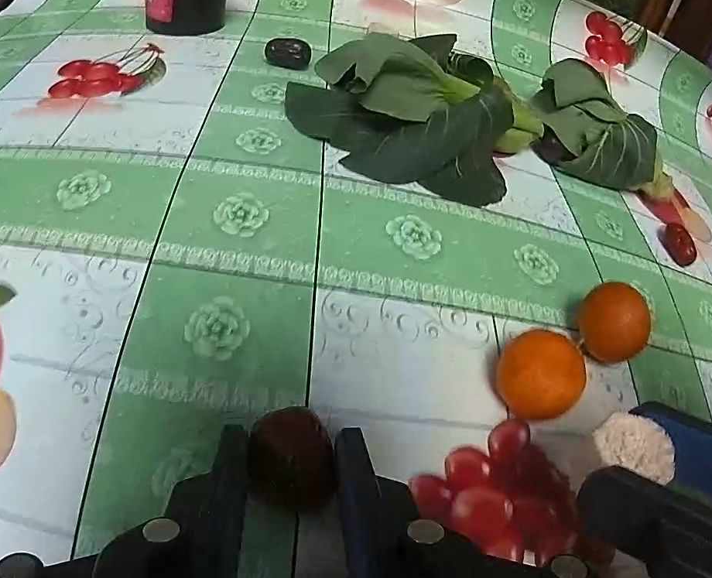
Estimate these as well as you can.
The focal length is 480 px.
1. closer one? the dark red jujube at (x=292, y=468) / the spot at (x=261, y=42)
the dark red jujube at (x=292, y=468)
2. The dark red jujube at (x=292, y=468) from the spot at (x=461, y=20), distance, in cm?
38.6 centimeters
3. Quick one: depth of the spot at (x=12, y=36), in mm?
255 millimeters
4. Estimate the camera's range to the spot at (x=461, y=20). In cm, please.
35.8 centimeters
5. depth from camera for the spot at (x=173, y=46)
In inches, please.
10.5 inches
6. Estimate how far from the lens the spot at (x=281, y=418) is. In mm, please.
119 millimeters
